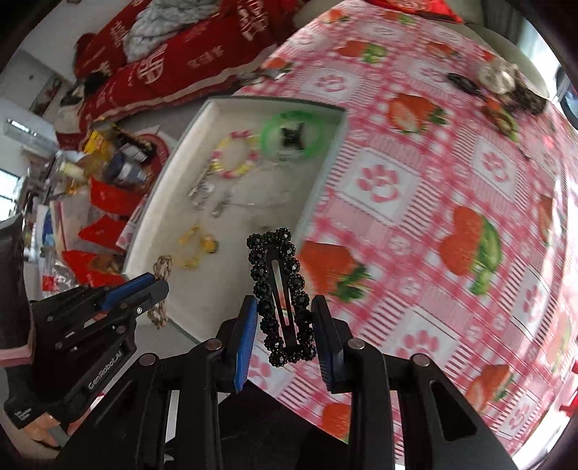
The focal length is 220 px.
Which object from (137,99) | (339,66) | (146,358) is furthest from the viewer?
(137,99)

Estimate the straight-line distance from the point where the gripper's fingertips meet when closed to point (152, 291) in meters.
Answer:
0.116

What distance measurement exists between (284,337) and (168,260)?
0.127m

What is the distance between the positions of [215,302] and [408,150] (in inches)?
11.00

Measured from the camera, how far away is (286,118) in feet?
0.806

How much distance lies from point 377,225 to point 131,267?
317 millimetres

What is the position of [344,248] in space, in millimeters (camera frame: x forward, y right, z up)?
(212, 60, -1)

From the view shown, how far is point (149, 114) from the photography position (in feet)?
4.171

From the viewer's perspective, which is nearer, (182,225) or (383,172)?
(383,172)

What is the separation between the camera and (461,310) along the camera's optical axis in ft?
0.538

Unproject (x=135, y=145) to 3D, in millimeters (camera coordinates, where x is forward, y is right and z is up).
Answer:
(545, -475, 325)

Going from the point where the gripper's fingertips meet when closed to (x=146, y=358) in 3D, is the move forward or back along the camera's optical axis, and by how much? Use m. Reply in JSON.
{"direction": "back", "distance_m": 0.063}

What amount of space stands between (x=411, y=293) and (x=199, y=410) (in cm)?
20.1

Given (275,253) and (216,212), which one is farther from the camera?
(216,212)

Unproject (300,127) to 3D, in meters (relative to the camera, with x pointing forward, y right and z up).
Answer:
(0.234, 0.021, 0.139)

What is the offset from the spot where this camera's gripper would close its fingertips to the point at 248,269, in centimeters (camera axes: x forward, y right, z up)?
(10.2, -3.7, 1.3)

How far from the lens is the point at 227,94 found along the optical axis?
1033 mm

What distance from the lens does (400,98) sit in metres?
0.219

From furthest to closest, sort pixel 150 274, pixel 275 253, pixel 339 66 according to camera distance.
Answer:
pixel 339 66 → pixel 150 274 → pixel 275 253

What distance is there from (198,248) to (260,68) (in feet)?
1.063

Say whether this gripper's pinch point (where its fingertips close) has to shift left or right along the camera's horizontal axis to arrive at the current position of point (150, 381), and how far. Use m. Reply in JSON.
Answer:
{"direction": "left", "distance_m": 0.047}

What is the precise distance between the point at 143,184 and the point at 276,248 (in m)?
0.659

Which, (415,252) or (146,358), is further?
(415,252)

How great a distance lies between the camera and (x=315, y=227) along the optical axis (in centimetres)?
22.4

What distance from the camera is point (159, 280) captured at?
6.72 inches

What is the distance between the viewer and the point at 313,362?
0.661ft

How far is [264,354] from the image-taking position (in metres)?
0.216
